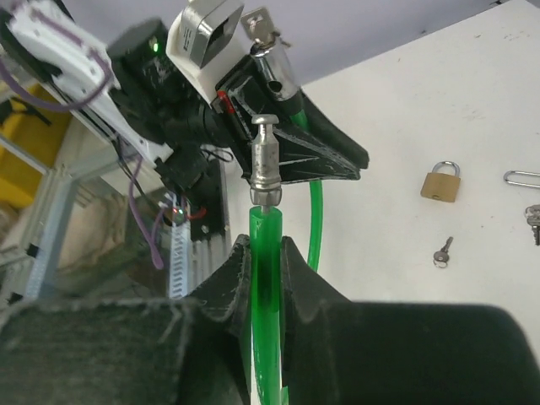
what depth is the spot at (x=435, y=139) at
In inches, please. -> The distance between the lens and the spot at (x=435, y=139) is 22.1 inches.
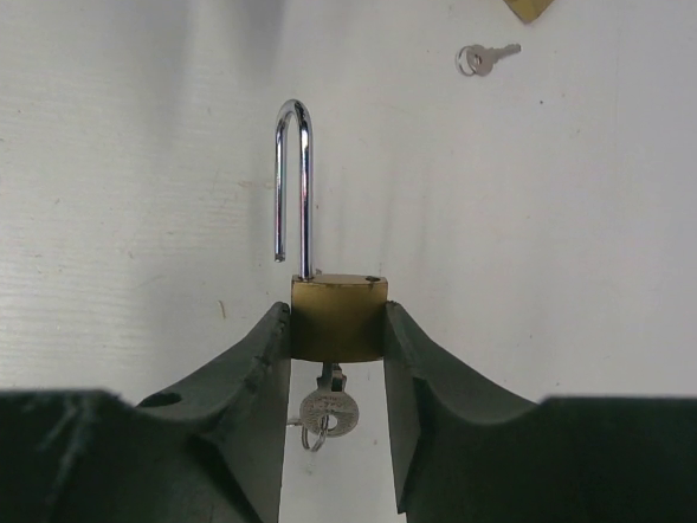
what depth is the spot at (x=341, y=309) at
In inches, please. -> The distance between the lens and the spot at (x=341, y=309) is 5.5 inches.
